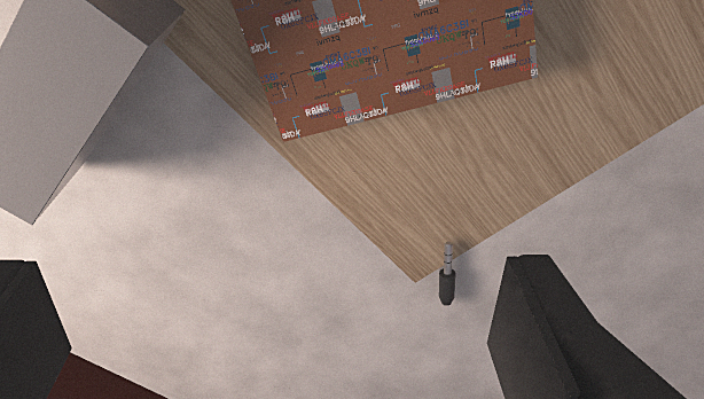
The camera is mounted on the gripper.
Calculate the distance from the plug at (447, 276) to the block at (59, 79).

Roughly 11.8 in.

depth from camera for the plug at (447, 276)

Roughly 16.9 in.

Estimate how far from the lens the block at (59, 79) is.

Roughly 10.7 in.

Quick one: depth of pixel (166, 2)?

Roughly 12.4 in.

